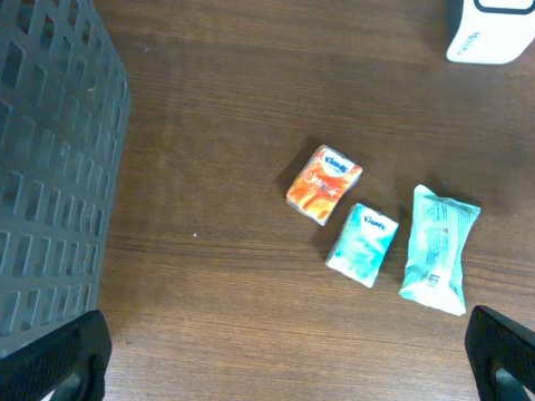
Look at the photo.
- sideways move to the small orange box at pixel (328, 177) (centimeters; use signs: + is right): 4
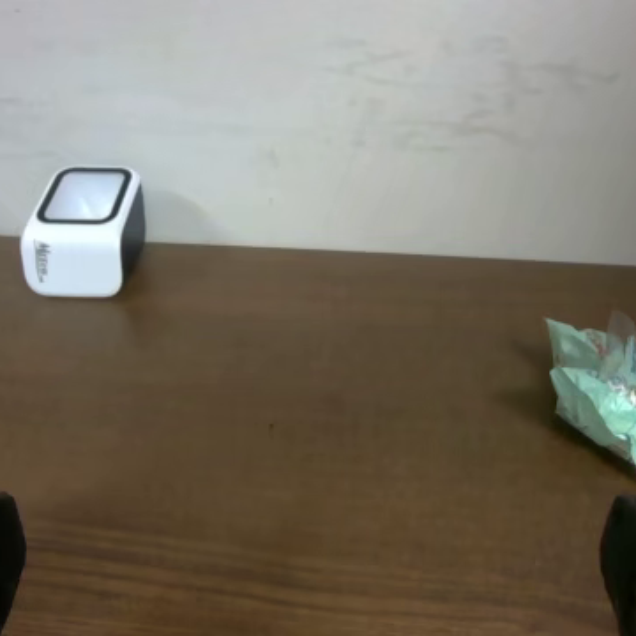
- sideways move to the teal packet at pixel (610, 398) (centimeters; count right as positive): 18
